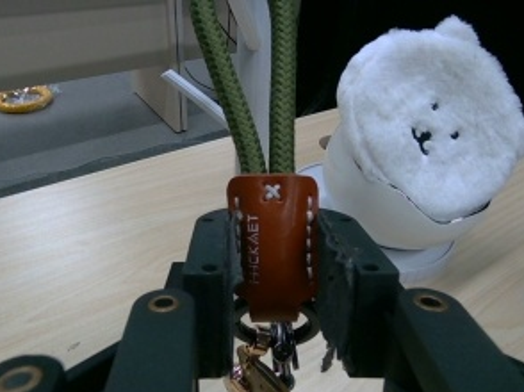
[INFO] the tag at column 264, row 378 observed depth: 9.4 cm
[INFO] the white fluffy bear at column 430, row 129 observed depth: 28.2 cm
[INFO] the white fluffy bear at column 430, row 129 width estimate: 12.9 cm
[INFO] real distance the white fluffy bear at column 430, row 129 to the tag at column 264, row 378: 25.2 cm
